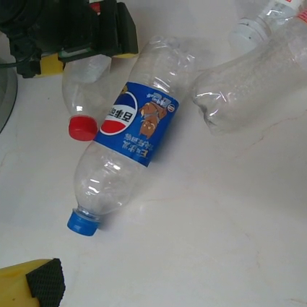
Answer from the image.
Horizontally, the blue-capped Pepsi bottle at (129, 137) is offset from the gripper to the left.
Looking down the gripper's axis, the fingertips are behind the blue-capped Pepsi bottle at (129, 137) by 0.199 m.
